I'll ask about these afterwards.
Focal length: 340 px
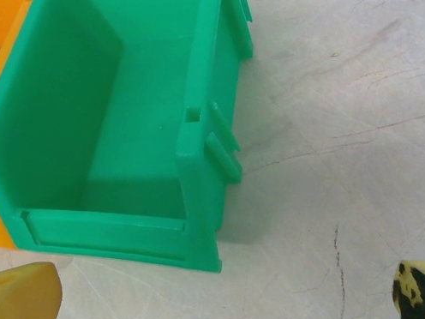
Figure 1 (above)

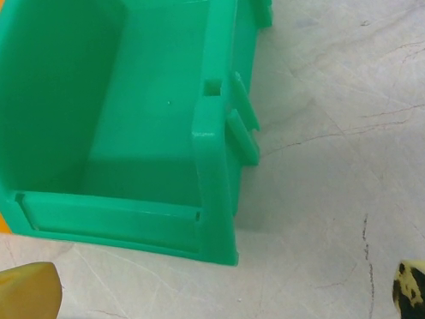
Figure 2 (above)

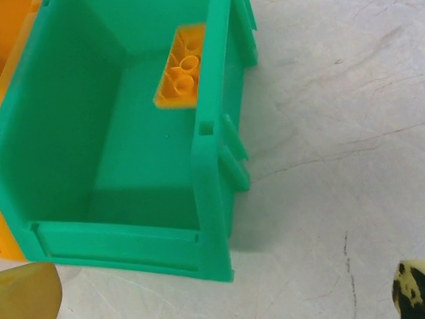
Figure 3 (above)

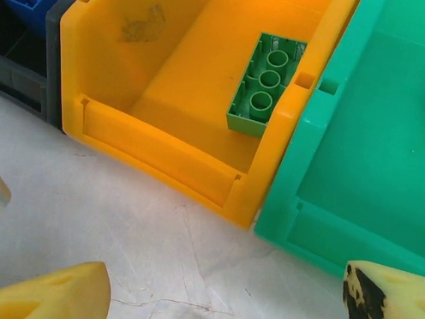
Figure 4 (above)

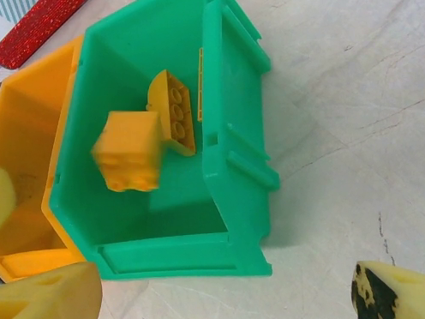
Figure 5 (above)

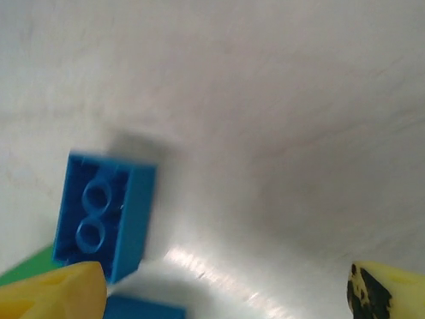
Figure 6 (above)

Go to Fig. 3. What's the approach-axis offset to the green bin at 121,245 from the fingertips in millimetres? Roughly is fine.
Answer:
63
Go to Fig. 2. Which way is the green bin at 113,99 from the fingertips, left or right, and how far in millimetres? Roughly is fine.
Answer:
left by 73
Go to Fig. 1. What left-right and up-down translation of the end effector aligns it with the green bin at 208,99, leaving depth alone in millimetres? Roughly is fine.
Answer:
left by 7, then up by 30
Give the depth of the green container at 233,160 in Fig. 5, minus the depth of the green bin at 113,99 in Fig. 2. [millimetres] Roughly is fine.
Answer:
-69
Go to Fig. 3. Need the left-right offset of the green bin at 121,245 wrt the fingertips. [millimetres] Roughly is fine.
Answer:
left by 51
